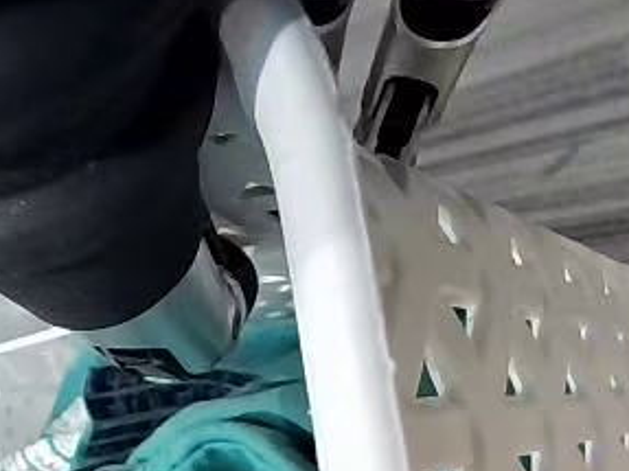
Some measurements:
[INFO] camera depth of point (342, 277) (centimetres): 6.9
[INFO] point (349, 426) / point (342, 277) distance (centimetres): 1.5
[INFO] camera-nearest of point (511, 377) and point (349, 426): point (349, 426)
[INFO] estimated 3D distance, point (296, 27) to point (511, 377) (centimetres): 5.6
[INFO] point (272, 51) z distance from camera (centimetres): 7.3
